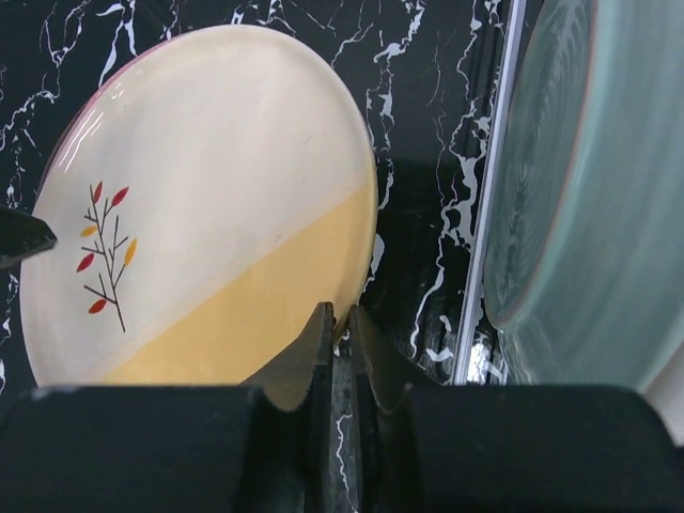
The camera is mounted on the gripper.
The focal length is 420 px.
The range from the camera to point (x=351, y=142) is 16 cm.
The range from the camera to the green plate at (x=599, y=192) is 10 cm.
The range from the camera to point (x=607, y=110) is 9 cm.
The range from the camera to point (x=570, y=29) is 13 cm.
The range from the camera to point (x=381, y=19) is 29 cm.
